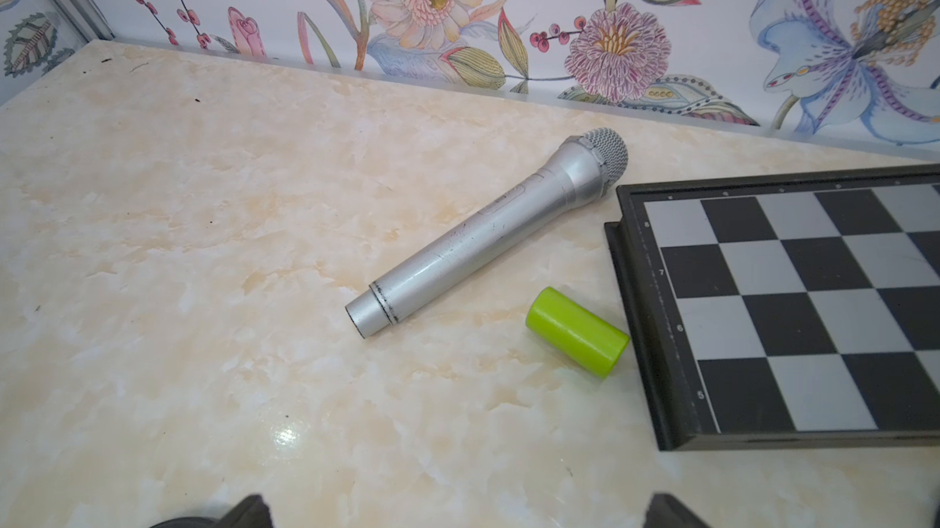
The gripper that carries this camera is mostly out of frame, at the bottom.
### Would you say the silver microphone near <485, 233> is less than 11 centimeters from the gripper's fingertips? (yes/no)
No.

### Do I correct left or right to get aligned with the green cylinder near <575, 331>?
Hmm, right.

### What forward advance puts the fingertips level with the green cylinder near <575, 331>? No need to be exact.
Around 15 centimeters forward.

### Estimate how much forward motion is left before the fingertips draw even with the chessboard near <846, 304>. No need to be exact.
14 centimeters more.

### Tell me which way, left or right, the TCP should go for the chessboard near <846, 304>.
Right.

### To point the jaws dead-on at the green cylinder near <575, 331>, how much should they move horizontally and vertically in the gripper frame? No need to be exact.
Move 7 centimeters right and 4 centimeters down.

